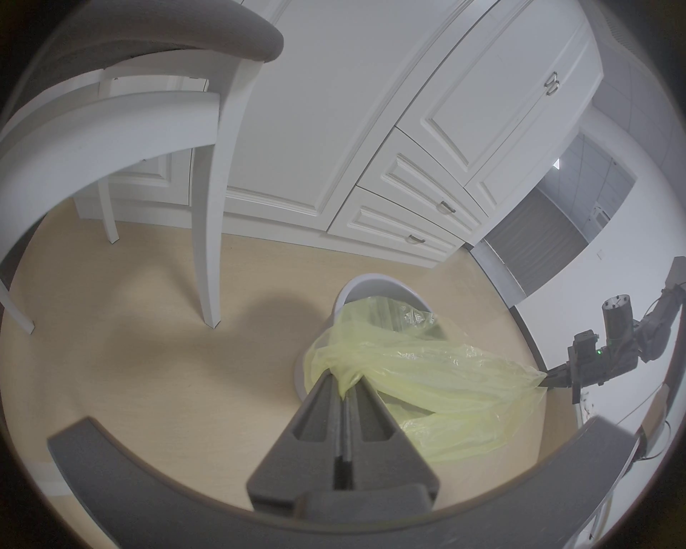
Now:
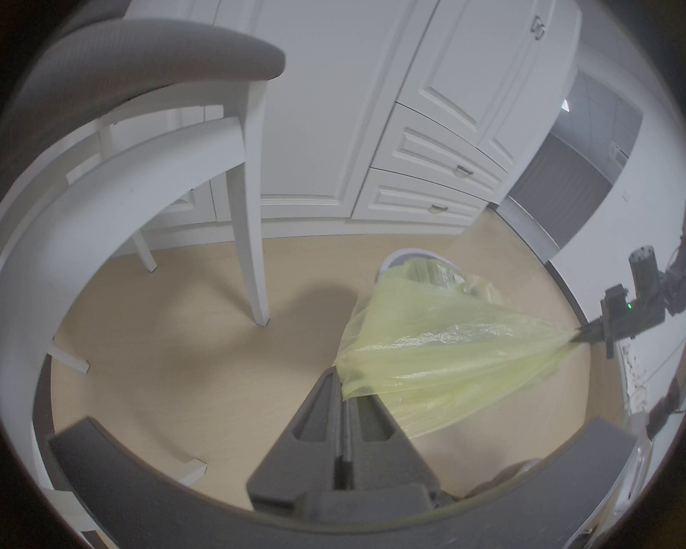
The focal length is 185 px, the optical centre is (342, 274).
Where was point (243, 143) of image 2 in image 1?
[218, 122]
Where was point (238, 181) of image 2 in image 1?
[205, 163]
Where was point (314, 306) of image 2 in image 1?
[271, 316]
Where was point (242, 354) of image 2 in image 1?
[185, 353]
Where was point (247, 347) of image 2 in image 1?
[191, 347]
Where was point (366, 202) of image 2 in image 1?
[345, 220]
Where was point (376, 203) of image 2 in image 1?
[355, 222]
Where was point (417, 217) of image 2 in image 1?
[393, 244]
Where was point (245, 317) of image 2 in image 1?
[195, 314]
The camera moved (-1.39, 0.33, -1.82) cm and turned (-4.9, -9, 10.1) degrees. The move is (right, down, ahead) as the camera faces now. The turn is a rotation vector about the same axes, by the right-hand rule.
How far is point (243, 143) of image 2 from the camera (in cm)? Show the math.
Match in image 1: (218, 122)
Lens distortion: too large to triangulate
Depth ≈ 12.0 cm
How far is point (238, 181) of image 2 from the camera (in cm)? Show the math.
Match in image 1: (205, 163)
Lens distortion: too large to triangulate
Depth ≈ 14.6 cm
